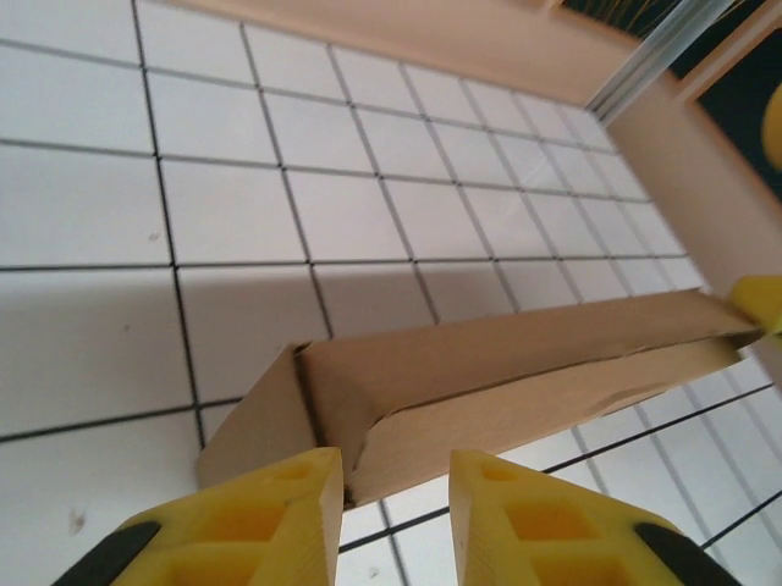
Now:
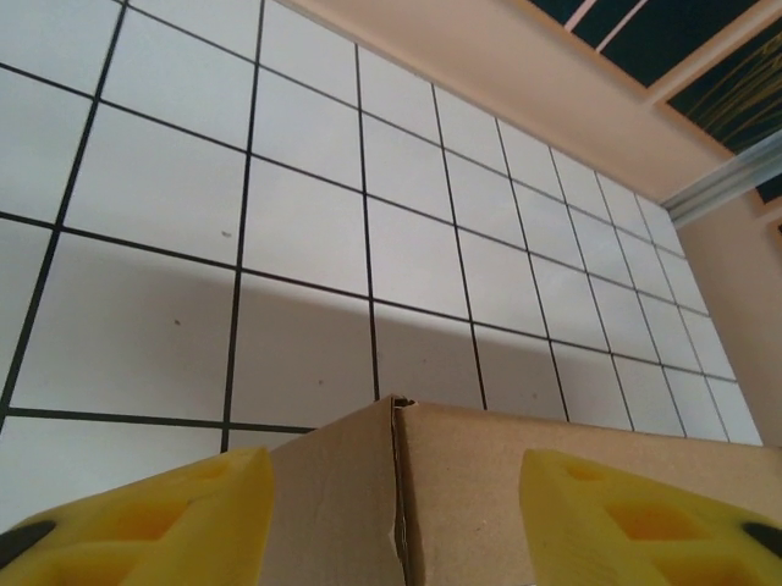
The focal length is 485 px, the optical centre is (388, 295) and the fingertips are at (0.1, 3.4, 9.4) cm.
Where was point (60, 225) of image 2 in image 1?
out of view
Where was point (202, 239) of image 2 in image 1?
[130, 247]
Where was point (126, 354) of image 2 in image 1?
[84, 367]
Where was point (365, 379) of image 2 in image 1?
[320, 335]
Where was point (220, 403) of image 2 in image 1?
[186, 389]
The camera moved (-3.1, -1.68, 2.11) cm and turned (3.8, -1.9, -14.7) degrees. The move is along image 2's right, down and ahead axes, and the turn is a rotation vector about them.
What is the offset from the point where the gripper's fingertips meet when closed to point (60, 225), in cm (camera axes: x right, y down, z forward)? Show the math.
Same point in image 1: out of view, so can't triangulate
Depth by eye ≈ 26.2 cm
Right of the camera ≈ -18.0 cm
Down from the camera ≈ -3.9 cm
Offset = (right, down, depth) - fingertips = (-18.0, -3.9, 26.2) - (0.1, 3.4, 9.4) = (-18.1, -7.3, 16.8) cm
Would the fingertips close on that exact spot? no
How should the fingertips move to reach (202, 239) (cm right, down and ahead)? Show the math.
Same point in image 1: (130, 247)
Lens distortion: small
Corrected for the turn = (130, 247) rotated by (-3.8, 1.9, 14.7) degrees = (168, 219)
Shift in x = 168 - 202 = -34 px
Pixels from centre = 168 - 388 = -220 px
Depth = (focal length × move right - pixels from centre × move ahead) / shift = (485 × (-3.1) - (-220) × 2.11) / (-34) = (-1503.5 - (-464.2)) / (-34) = -1039.3 / (-34) = 30.6 cm
Right of the camera = (x - centre x) × depth / focal length = (202 - 388) × 30.6 / 485 = -11.7 cm
Down from the camera = (y - centre y) × depth / focal length = (239 - 295) × 30.6 / 485 = -3.5 cm
Offset = (right, down, depth) - fingertips = (-11.7, -3.5, 30.6) - (0.1, 3.4, 9.4) = (-11.8, -6.9, 21.2) cm
Would the fingertips close on that exact spot? no
